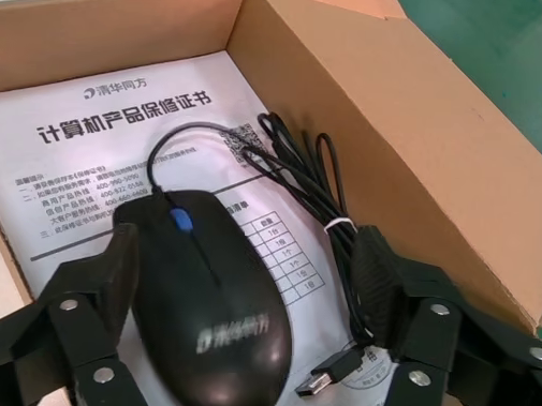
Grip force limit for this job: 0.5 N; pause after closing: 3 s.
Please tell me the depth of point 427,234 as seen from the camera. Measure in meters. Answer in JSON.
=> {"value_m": 0.232}
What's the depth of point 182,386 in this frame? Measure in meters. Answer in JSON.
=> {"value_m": 0.166}
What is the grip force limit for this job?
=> 0.5 N
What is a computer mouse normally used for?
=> It is used to move a pointer and click on things on a computer screen.
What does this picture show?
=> A black wired computer mouse lies on a printed paper inside an open cardboard box, between the jaws of a gripper.
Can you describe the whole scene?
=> An open brown cardboard box holds a white sheet printed with Chinese text, with a black wired mouse and its bundled cable on top. Black gripper jaws reach in from the lower left and lower right. A green surface is visible outside the box at the upper right.
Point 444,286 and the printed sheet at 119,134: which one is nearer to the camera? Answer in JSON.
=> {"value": "point 444,286"}
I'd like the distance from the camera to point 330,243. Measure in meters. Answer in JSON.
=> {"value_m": 0.246}
